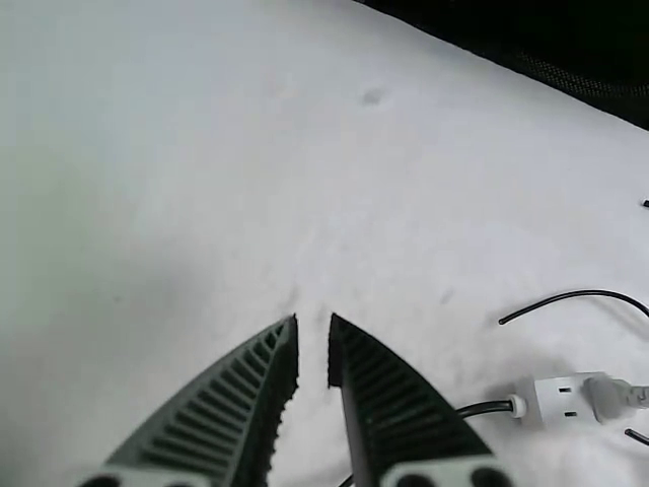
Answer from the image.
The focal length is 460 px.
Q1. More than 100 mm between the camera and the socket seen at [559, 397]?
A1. Yes.

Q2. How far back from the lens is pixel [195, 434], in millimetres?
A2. Roughly 86 mm.

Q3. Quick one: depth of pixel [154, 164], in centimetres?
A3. Roughly 30.9 cm.

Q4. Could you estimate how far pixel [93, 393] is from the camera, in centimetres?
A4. Roughly 23.1 cm.

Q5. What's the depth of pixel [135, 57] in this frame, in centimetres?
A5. Roughly 36.2 cm.

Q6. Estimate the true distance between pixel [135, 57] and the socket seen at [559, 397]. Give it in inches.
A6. Roughly 14.8 in.

